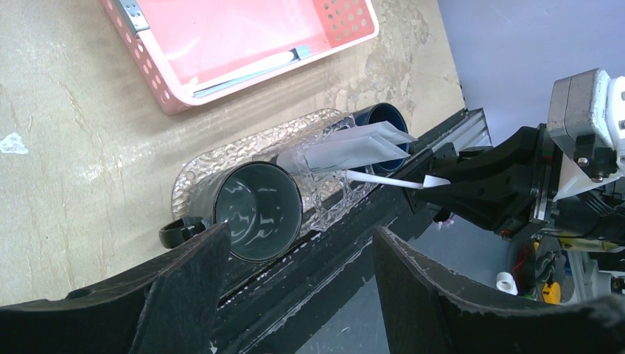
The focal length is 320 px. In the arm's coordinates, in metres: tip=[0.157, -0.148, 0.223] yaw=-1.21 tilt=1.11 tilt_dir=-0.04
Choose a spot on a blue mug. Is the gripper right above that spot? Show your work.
Blue mug: pixel (382, 112)
Going straight down, the gripper lands at: (180, 224)
Offset right in the picture ≈ 0.236 m
Offset up in the picture ≈ 0.148 m
Picture right, in the arm's axes = (cos(yaw), sin(yaw)) = (cos(-1.21), sin(-1.21)) = (0.353, -0.936)
Picture up, in the arm's axes = (-sin(yaw), cos(yaw)) = (0.936, 0.353)
Move = offset right × picture right + offset up × picture up = 0.236 × (0.353, -0.936) + 0.148 × (0.936, 0.353) = (0.222, -0.169) m
New position = tip + move = (0.157, -0.148) + (0.222, -0.169) = (0.379, -0.317) m
Distance to move = √(0.222² + (-0.169)²) = 0.279 m
Lined up (within 0.02 m)? 0.279 ≥ 0.02, so no
